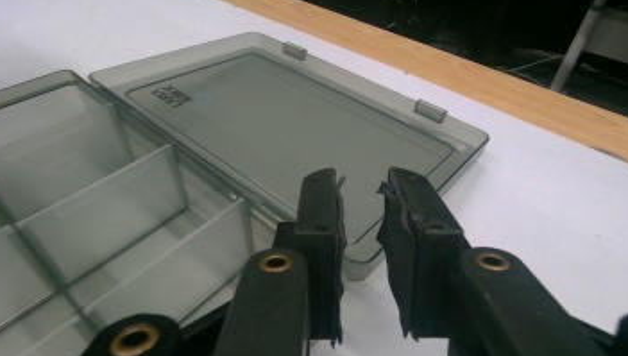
distant one of the surface at [374, 43], the surface at [40, 296]:
surface at [374, 43]
depth margin the surface at [215, 29] over the surface at [160, 183] (millimeters):
178
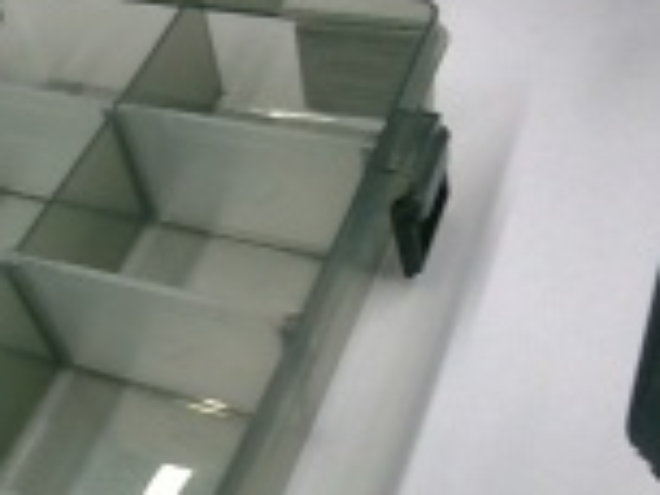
distant one of the surface at [592, 310], the surface at [605, 106]:
surface at [605, 106]
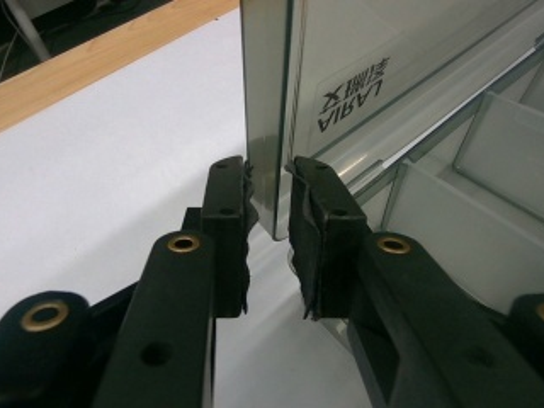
distant one of the surface at [481, 131], the surface at [233, 306]:
surface at [481, 131]
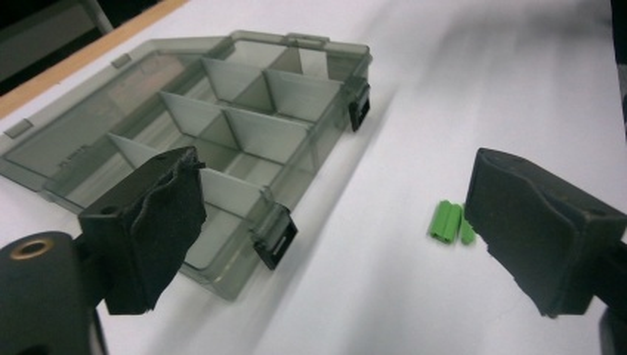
distant one of the surface at [611, 132], the surface at [39, 53]:
surface at [39, 53]
